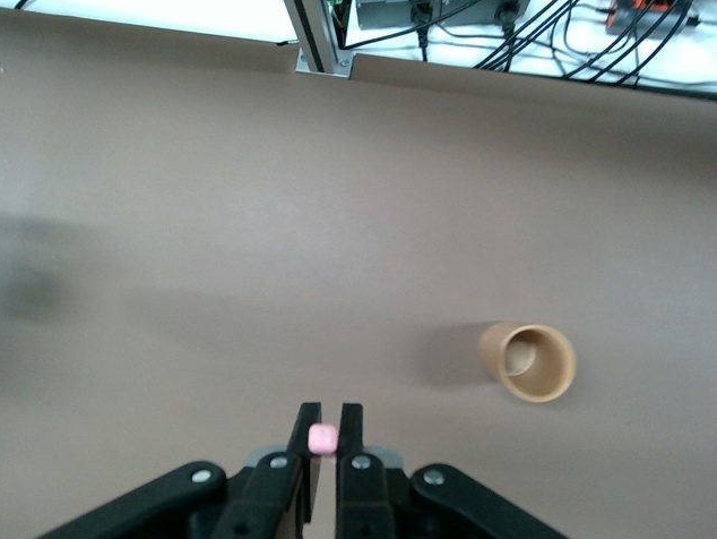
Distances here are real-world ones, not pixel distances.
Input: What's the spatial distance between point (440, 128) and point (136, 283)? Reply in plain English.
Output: Measured point to point, point (440, 128) and point (136, 283) are 19.6 inches apart.
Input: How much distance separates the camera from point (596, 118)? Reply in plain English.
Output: Point (596, 118) sits 23.7 inches from the camera.
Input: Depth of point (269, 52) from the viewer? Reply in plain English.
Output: Point (269, 52) has a depth from the camera of 25.7 inches.
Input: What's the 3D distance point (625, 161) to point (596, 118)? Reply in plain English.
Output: Point (625, 161) and point (596, 118) are 2.8 inches apart.
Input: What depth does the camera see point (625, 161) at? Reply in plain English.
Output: The estimated depth of point (625, 161) from the camera is 23.4 inches.
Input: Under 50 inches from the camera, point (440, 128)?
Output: Yep.
